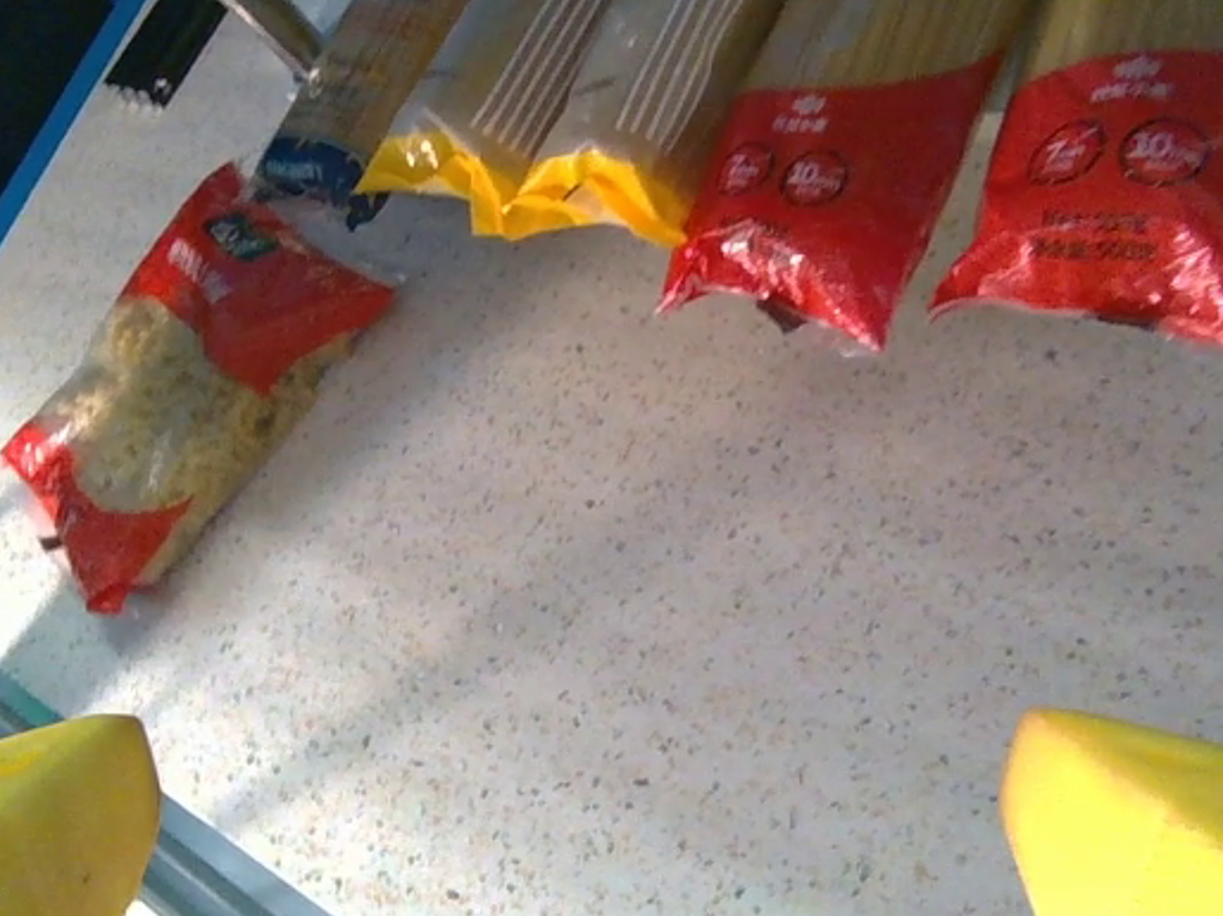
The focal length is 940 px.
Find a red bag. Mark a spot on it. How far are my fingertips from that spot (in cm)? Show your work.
Where the fingertips would meet: pixel (576, 760), depth ≈ 9.3 cm
Red bag: pixel (212, 350), depth ≈ 46.1 cm
Forward = object depth - fingertip depth = 46.1 - 9.3 = 36.8 cm
Right of the fingertips ≈ -17.5 cm
Down from the fingertips ≈ -6.6 cm
Distance = sqrt(forward^2 + right^2 + down^2) = sqrt(36.8^2 + (-17.5)^2 + (-6.6)^2) = 41.3 cm
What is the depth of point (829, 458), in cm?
35.0
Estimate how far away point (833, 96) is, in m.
0.295
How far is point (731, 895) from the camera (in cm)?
30.6
